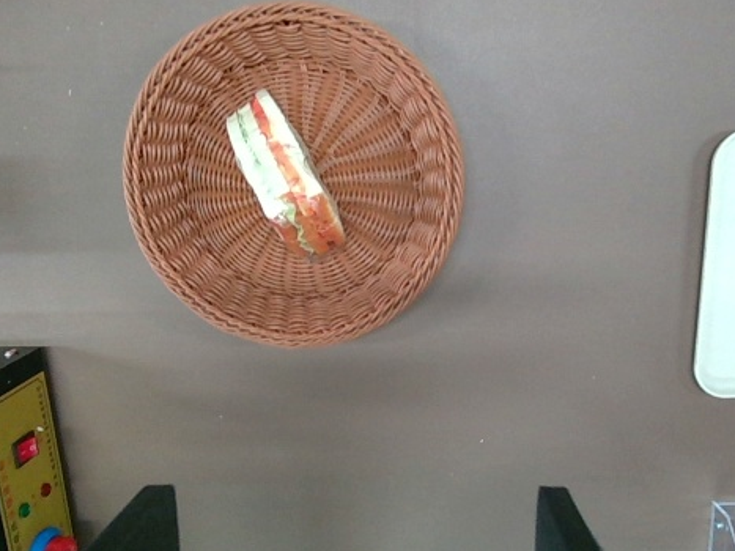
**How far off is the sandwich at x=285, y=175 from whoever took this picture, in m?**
About 0.48 m from the camera.

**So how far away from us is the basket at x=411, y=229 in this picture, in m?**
Estimated at 0.57 m.

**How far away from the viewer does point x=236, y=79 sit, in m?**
It's roughly 0.56 m from the lens.

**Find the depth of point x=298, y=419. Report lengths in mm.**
639 mm, roughly.

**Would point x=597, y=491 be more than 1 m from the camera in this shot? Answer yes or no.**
No

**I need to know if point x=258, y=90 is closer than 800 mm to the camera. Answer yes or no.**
Yes

